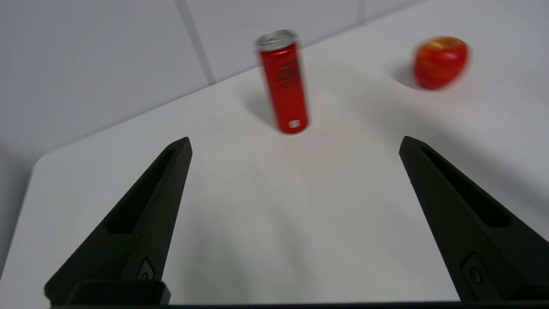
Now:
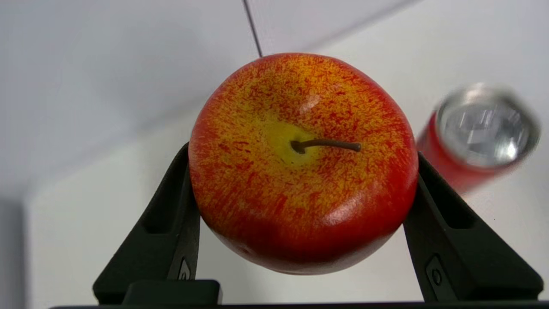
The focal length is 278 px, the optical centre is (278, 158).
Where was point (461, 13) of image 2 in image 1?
[342, 46]
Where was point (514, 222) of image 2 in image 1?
[355, 131]
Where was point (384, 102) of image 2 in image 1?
moved
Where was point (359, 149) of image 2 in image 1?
out of view
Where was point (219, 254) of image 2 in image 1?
hidden
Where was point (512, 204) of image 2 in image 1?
[356, 123]
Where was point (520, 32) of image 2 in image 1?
[374, 51]
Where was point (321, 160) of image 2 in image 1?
out of view
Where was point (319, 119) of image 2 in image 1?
out of view
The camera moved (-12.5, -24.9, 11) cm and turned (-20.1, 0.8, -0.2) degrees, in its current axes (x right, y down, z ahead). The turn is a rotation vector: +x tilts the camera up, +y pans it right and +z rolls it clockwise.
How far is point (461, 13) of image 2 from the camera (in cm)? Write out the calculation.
Same point in image 1: (342, 46)
Lens distortion: small
With the camera's turn undone = (342, 46) rotated by (20.1, -0.8, 0.2) degrees = (354, -92)
Shift in x = 354 − 461 = -107 px
Pixels from centre = 354 − 278 = 76 px
Depth = (focal length × move right − pixels from centre × move ahead) / shift = (278 × (-12.5) − 76 × 11) / (-107) = (-3475 − 836) / (-107) = -4311 / (-107) = 40.3 cm
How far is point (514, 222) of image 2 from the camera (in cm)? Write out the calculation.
Same point in image 1: (355, 131)
Lens distortion: small
With the camera's turn undone = (355, 131) rotated by (20.1, -0.8, 0.2) degrees = (359, 25)
Shift in y = 25 − 222 = -197 px
Pixels from centre = 25 − 158 = -133 px
Depth = (focal length × move down − pixels from centre × move ahead) / shift = (278 × (-24.9) − (-133) × 11) / (-197) = (-6922.2 − (-1463)) / (-197) = -5459.2 / (-197) = 27.7 cm
